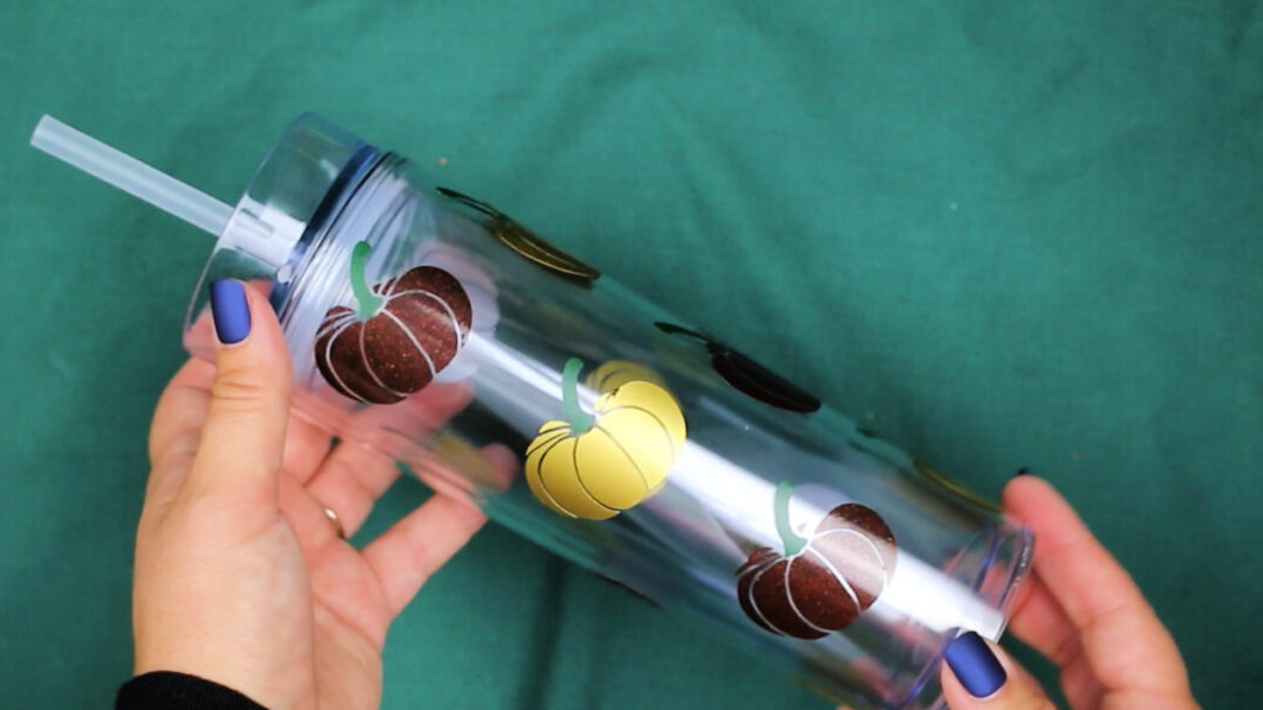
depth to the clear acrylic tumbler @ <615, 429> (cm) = 35.2
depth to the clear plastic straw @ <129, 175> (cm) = 34.4
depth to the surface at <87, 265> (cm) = 42.1
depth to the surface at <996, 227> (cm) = 42.6
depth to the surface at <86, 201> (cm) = 42.3
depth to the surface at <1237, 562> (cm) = 41.4
